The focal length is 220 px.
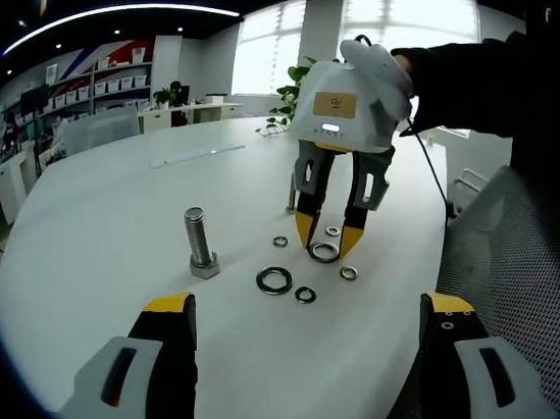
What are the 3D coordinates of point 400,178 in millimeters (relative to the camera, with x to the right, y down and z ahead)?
(314, -80, 498)

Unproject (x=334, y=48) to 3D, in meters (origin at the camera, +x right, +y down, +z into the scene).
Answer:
(0.703, -2.280, 2.351)

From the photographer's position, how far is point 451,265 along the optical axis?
23.0cm

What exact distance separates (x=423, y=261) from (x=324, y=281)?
0.467 feet

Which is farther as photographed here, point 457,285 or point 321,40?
point 321,40

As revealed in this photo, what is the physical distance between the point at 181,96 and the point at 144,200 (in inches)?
145.25

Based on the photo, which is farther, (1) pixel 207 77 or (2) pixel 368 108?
(1) pixel 207 77

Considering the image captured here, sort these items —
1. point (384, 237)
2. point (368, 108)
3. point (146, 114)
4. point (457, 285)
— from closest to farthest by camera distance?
1. point (368, 108)
2. point (457, 285)
3. point (384, 237)
4. point (146, 114)

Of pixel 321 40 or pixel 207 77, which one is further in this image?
pixel 207 77

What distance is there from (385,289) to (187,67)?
6.38m

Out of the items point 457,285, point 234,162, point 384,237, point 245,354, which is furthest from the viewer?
point 234,162

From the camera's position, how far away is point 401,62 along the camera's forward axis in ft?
0.50

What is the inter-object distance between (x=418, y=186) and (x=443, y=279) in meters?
0.33

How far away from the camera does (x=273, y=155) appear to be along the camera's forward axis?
58.0 centimetres

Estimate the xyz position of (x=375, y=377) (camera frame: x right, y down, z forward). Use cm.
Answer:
(6.8, 12.9, 11.4)

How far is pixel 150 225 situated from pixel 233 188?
166mm

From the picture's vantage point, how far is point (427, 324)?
70 mm

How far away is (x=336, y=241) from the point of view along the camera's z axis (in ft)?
0.87

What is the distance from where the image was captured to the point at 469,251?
21.8cm

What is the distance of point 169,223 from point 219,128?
2.533 ft

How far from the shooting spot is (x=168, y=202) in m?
0.32

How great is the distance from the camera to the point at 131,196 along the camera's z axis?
1.089 feet

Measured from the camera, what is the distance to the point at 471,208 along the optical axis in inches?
9.80
